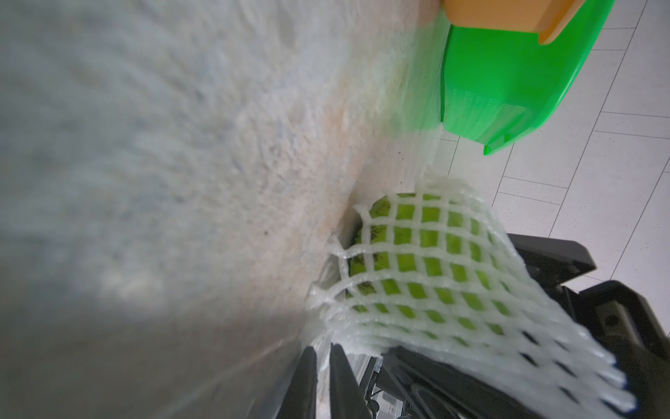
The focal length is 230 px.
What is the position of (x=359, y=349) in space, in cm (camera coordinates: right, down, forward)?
(1.5, 5.4, 10.5)

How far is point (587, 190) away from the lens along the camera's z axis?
51.1 centimetres

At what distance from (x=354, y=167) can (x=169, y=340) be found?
0.237ft

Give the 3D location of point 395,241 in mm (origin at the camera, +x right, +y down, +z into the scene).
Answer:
(30, 9, 100)

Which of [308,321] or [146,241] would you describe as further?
[308,321]

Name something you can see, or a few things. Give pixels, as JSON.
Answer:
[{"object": "white foam net", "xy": [515, 326]}]

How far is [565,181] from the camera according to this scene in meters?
0.524

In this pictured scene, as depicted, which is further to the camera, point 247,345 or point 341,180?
point 341,180

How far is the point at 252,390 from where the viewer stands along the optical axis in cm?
6.3

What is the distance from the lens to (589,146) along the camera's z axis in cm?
50.1

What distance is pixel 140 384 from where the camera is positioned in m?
0.033

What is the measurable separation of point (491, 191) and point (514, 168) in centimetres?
6.6

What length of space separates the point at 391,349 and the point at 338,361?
1.13 inches

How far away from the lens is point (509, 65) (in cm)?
19.6

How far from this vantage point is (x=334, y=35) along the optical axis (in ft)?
0.172

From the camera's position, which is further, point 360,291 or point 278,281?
point 360,291

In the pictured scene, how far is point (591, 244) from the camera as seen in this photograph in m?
0.520

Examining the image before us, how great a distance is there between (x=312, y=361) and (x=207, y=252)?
65mm
